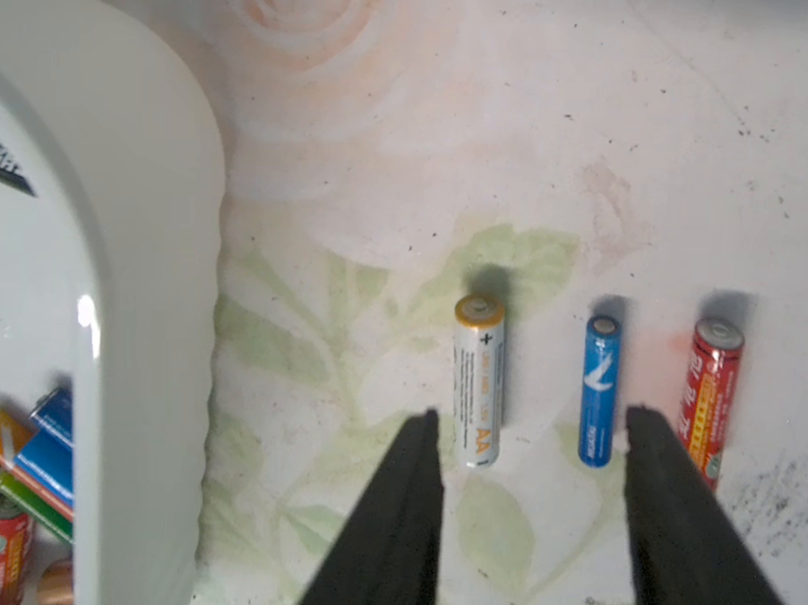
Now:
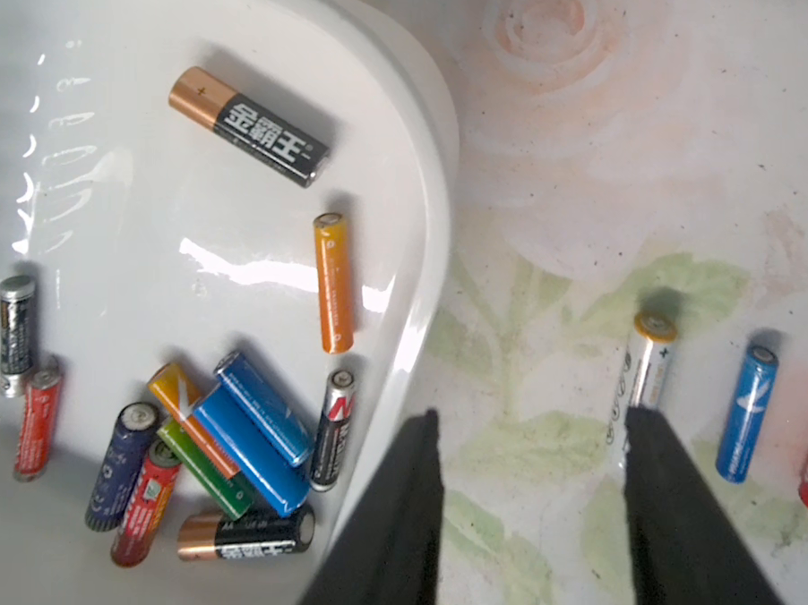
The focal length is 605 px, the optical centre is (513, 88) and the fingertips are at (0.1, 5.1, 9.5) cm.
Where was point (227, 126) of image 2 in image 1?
out of view
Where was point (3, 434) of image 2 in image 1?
out of view
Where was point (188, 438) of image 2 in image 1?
[23, 487]
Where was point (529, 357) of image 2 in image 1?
[363, 358]
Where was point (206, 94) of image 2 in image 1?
out of view
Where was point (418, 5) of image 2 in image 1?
out of view
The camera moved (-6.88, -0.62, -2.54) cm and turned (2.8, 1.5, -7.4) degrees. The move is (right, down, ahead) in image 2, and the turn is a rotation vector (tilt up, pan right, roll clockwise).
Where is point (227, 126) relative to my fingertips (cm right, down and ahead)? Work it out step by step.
Match in image 1: out of view, so can't triangulate
Depth ≈ 18.6 cm
Right of the camera = (x - centre x) · depth / focal length = (227 - 513) · 18.6 / 605 = -8.8 cm
Down from the camera = (y - centre y) · depth / focal length = (126 - 88) · 18.6 / 605 = 1.2 cm
From the fingertips = (right, down, depth) - fingertips = (-8.8, 1.2, 18.6) - (0.1, 5.1, 9.5) = (-8.9, -3.9, 9.1) cm
Is that point where the fingertips would close? no
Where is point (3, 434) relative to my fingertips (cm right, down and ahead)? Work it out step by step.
Match in image 1: out of view, so can't triangulate
Depth ≈ 23.1 cm
Right of the camera ≈ -19.6 cm
Down from the camera ≈ 12.4 cm
From the fingertips = (right, down, depth) - fingertips = (-19.6, 12.4, 23.1) - (0.1, 5.1, 9.5) = (-19.7, 7.3, 13.6) cm
Is that point where the fingertips would close? no
